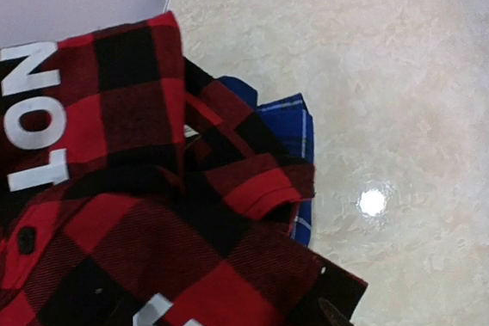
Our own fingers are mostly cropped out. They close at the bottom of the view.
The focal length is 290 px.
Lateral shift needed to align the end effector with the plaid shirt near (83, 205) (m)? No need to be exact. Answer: 0.05 m left
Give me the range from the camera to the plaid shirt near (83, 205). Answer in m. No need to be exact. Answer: about 0.10 m
